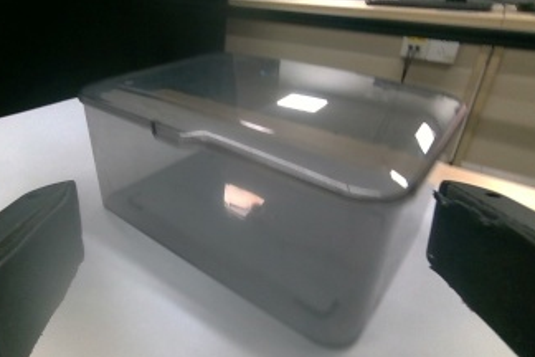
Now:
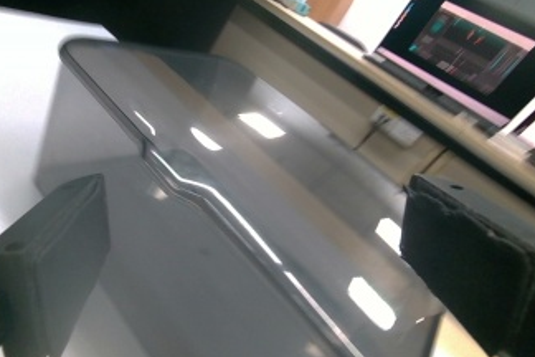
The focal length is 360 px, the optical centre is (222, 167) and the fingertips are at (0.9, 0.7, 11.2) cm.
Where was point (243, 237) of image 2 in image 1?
[247, 155]
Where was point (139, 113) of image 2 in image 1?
[145, 108]
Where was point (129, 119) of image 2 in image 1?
[137, 115]
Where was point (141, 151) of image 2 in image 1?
[152, 132]
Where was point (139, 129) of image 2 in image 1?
[147, 118]
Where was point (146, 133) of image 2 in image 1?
[153, 118]
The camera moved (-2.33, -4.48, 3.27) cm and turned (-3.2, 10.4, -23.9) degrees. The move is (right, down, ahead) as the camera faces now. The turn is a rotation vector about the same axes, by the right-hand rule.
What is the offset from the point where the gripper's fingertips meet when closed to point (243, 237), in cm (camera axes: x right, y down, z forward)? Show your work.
Same point in image 1: (247, 155)
Lens distortion: small
Corrected for the turn = (247, 155) rotated by (3.2, -10.4, 23.9) degrees = (190, 133)
Parallax in y = 133 − 237 = -104 px
Pixels from centre = 133 − 167 = -34 px
Depth = (focal length × move down − pixels from centre × move ahead) / parallax = (360 × (-4.48) − (-34) × 3.27) / (-104) = (-1612.8 − (-111.18)) / (-104) = -1501.62 / (-104) = 14.4 cm
Right of the camera = (x − centre x) × depth / focal length = (243 − 222) × 14.4 / 360 = 0.8 cm
Down from the camera = (y − centre y) × depth / focal length = (237 − 167) × 14.4 / 360 = 2.8 cm
Offset = (right, down, depth) − fingertips = (0.8, 2.8, 14.4) − (0.9, 0.7, 11.2) = (-0.1, 2.1, 3.2) cm
Would closing now pinch that exact spot? no
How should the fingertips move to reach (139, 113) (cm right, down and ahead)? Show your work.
Same point in image 1: (145, 108)
Lens distortion: small
Corrected for the turn = (145, 108) rotated by (3.2, -10.4, 23.9) degrees = (111, 42)
Parallax in y = 42 − 113 = -71 px
Pixels from centre = 42 − 167 = -125 px
Depth = (focal length × move down − pixels from centre × move ahead) / parallax = (360 × (-4.48) − (-125) × 3.27) / (-71) = (-1612.8 − (-408.75)) / (-71) = -1204.05 / (-71) = 17.0 cm
Right of the camera = (x − centre x) × depth / focal length = (139 − 222) × 17.0 / 360 = -3.9 cm
Down from the camera = (y − centre y) × depth / focal length = (113 − 167) × 17.0 / 360 = -2.5 cm
Offset = (right, down, depth) − fingertips = (-3.9, -2.5, 17.0) − (0.9, 0.7, 11.2) = (-4.8, -3.2, 5.8) cm
Would closing now pinch that exact spot? no
